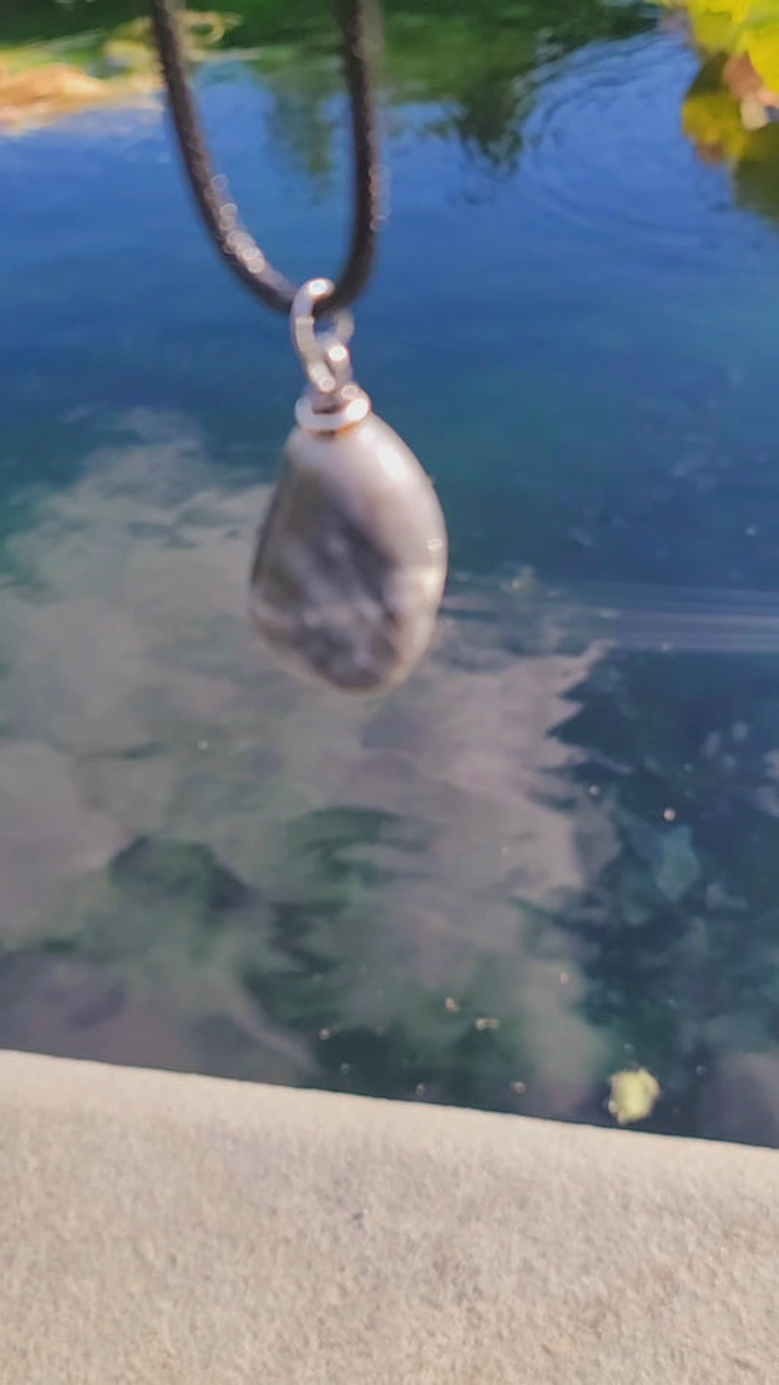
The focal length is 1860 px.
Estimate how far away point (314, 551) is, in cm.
16.2
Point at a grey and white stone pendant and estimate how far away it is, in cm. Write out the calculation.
Position in the image: (347, 531)
Edge pixels: (323, 279), (358, 691)
Span in pixels = sqrt((358 - 323)**2 + (691 - 279)**2) = 413 px
True span ~ 3.6 cm
Depth = focal length * true span / span in pixels = 1860 * 3.6 / 413 = 16.2 cm
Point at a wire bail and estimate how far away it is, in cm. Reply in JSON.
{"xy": [320, 341], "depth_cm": 15.7}
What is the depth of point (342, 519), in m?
0.160
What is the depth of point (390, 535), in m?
0.162
